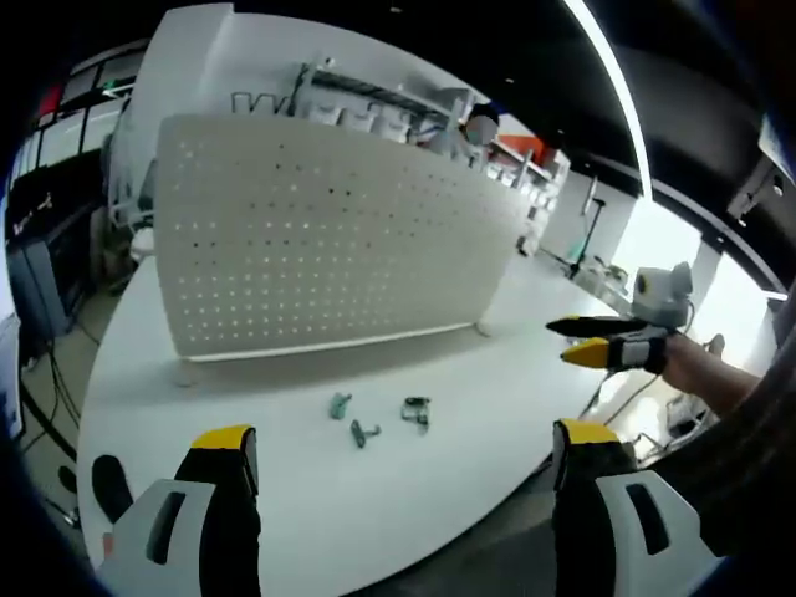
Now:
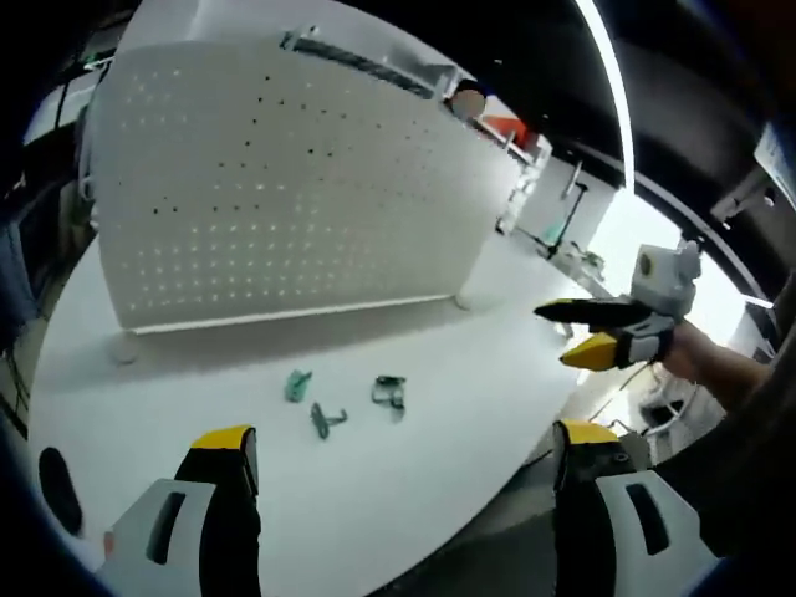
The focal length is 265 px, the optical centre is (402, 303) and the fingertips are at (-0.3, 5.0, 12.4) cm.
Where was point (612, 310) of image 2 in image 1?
[611, 324]
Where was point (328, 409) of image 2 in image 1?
[365, 425]
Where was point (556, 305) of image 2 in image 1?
[564, 321]
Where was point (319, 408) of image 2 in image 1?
[357, 424]
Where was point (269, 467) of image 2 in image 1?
[307, 473]
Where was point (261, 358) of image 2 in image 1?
[307, 383]
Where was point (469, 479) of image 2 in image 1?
[483, 484]
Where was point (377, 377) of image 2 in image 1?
[406, 398]
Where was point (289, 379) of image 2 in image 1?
[332, 401]
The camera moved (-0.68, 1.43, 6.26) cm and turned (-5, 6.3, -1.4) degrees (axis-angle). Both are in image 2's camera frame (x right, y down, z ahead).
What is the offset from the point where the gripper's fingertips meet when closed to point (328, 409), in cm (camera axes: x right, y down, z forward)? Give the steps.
In image 1: (365, 425)
Lens distortion: too large to triangulate
Estimated depth ≈ 29.6 cm
Right of the camera ≈ -9.1 cm
Down from the camera ≈ 12.9 cm
Offset = (right, down, depth) − fingertips = (-9.1, 12.9, 29.6) − (-0.3, 5.0, 12.4) = (-8.8, 7.9, 17.2) cm
Between the fingers? no
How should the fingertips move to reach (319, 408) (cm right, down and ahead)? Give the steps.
In image 1: (357, 424)
Lens distortion: too large to triangulate
Estimated depth ≈ 27.8 cm
Right of the camera ≈ -9.6 cm
Down from the camera ≈ 12.1 cm
Offset = (right, down, depth) − fingertips = (-9.6, 12.1, 27.8) − (-0.3, 5.0, 12.4) = (-9.3, 7.1, 15.4) cm
Between the fingers? no
